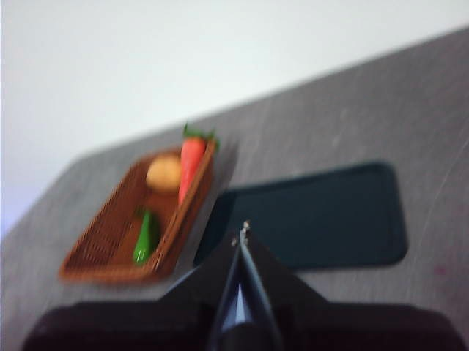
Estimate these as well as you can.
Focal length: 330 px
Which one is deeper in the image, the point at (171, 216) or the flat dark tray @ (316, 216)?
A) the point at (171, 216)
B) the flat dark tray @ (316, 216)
A
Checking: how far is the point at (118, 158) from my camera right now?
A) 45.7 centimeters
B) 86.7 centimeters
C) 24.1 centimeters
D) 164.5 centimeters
B
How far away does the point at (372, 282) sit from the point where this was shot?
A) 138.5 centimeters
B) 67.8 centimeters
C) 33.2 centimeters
C
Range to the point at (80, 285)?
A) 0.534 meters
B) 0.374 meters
A
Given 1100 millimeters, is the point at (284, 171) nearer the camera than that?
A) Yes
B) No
A
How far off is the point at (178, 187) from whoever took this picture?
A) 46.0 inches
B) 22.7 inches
B
